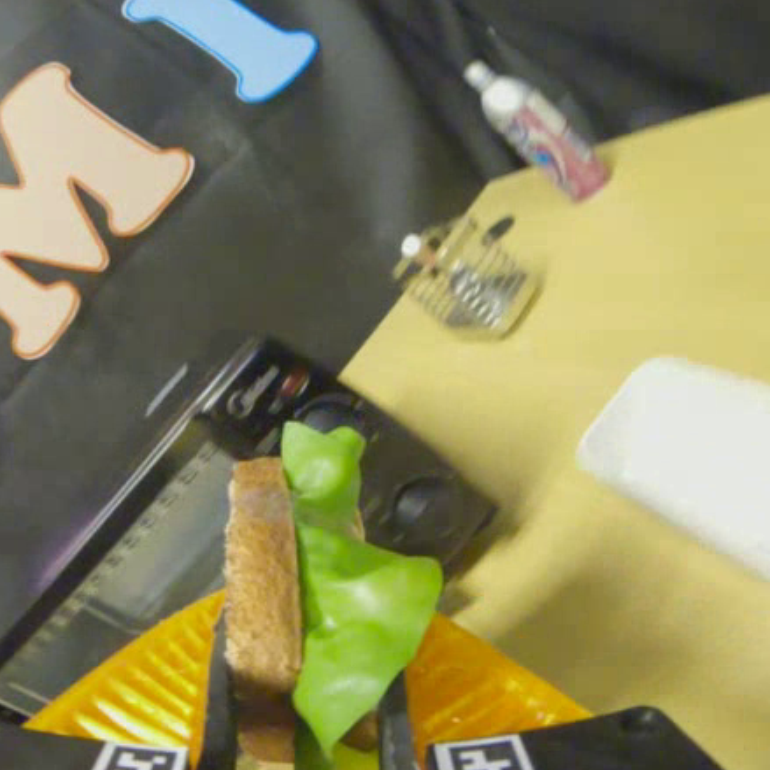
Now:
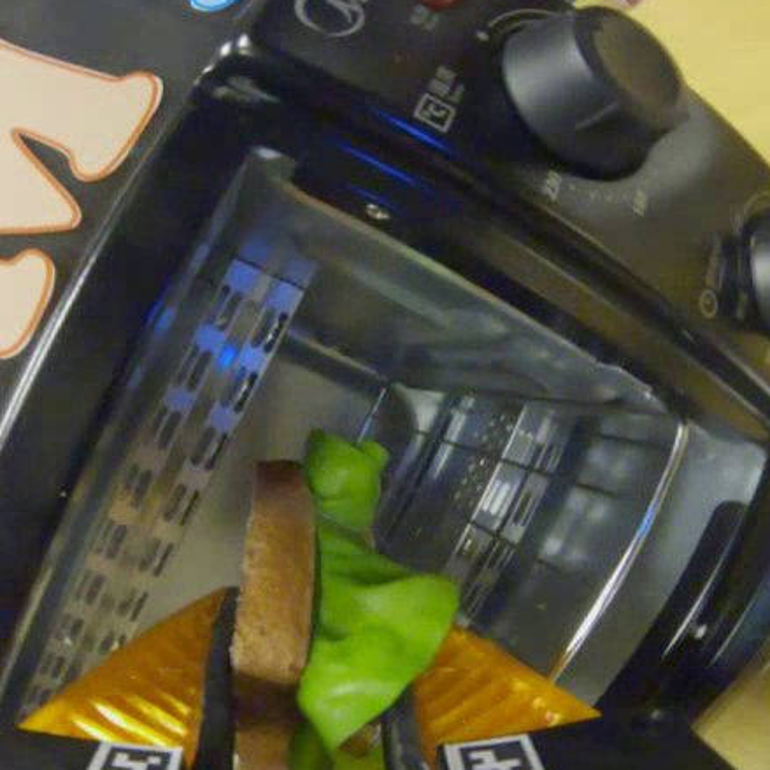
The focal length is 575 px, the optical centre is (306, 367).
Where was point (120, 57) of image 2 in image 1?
[167, 128]
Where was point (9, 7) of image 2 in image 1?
[86, 55]
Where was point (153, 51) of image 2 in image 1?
[195, 128]
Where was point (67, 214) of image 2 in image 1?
[98, 260]
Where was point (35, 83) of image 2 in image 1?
[94, 139]
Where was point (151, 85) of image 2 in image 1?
[186, 163]
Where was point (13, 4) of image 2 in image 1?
[89, 52]
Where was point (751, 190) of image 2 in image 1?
[424, 467]
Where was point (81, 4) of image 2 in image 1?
[145, 68]
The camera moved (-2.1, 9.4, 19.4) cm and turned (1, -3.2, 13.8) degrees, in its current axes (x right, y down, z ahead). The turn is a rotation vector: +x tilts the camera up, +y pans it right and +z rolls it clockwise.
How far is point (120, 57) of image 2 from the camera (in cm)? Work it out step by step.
Same point in image 1: (167, 128)
Lens distortion: too large to triangulate
Depth by eye ≈ 53.3 cm
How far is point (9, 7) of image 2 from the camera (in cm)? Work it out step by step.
Same point in image 1: (86, 55)
Lens distortion: too large to triangulate
Depth by eye ≈ 49.2 cm
